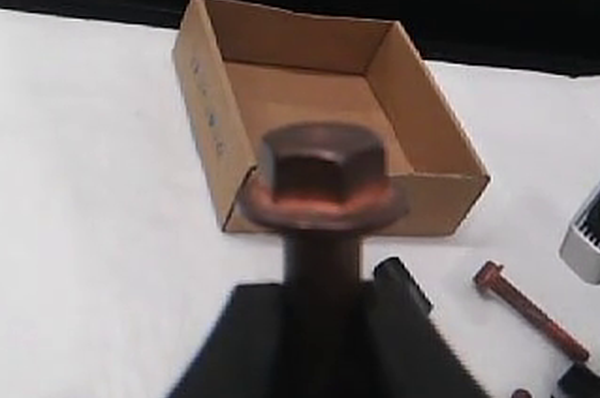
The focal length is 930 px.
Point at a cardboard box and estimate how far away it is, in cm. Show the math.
Location: (260, 68)
Opposite edges: (189, 111), (455, 120)
Apparent span = sqrt((455 - 189)**2 + (120 - 111)**2) = 266 px
True span ~ 16.1 cm
Distance from the camera = focal length * true span / apparent span = 930 * 16.1 / 266 = 56.3 cm
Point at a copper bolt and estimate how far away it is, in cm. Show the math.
Location: (489, 280)
Opposite edges: (481, 269), (579, 363)
Apparent span = sqrt((579 - 481)**2 + (363 - 269)**2) = 136 px
True span ~ 7.1 cm
Distance from the camera = focal length * true span / apparent span = 930 * 7.1 / 136 = 48.6 cm
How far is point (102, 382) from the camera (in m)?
0.399
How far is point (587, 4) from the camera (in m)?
0.804
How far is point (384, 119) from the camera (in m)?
0.618
